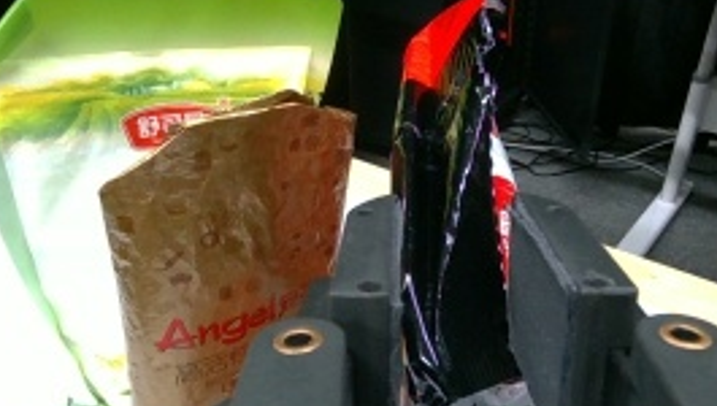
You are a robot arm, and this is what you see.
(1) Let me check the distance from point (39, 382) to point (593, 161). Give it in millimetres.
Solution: Looks like 1749 millimetres.
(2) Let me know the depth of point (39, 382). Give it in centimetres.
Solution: Around 33.4 centimetres.
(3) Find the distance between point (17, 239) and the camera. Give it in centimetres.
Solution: Point (17, 239) sits about 25.8 centimetres away.
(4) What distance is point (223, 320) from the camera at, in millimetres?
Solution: That's 206 millimetres.
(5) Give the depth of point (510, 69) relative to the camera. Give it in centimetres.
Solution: Somewhere near 204.5 centimetres.
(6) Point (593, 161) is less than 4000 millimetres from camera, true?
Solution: yes
